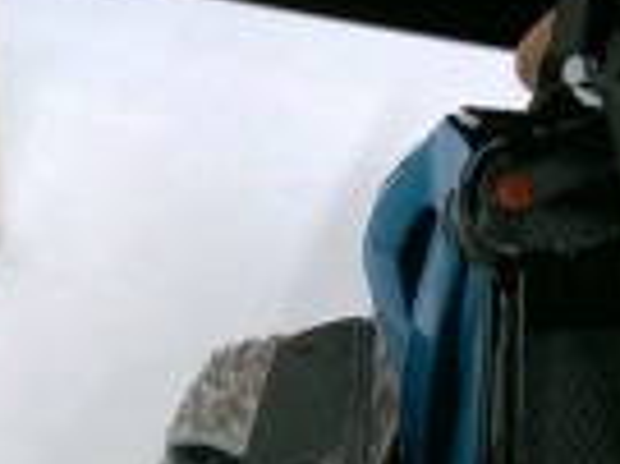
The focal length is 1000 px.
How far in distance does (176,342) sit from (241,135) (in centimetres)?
12.5

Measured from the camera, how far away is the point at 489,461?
0.08m

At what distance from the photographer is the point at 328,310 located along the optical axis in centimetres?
30.7

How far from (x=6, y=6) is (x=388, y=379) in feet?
1.37

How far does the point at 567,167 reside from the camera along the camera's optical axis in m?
0.10

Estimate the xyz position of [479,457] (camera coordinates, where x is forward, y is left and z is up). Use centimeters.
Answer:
(8.2, -1.5, -1.9)

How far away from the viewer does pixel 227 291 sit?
31.1 centimetres

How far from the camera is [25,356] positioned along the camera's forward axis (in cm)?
28.1

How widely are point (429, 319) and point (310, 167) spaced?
0.936 feet

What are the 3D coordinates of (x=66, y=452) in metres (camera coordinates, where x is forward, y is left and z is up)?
(0.252, 0.060, -0.056)

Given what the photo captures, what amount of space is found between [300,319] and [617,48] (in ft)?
0.45

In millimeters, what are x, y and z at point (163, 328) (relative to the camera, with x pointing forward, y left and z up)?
(295, 42, -29)

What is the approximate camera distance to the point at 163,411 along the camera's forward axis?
0.873 feet

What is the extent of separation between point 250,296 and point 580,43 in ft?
0.47

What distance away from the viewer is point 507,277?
91mm

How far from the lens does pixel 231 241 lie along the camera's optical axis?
1.099ft

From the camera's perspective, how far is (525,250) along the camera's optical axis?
0.09 m
